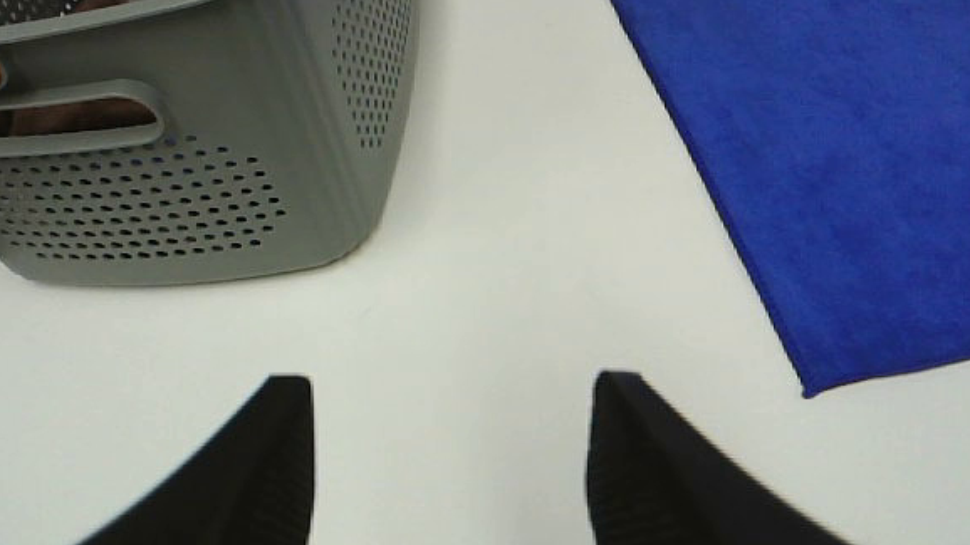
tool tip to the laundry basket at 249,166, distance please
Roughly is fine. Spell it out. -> Thirty centimetres.
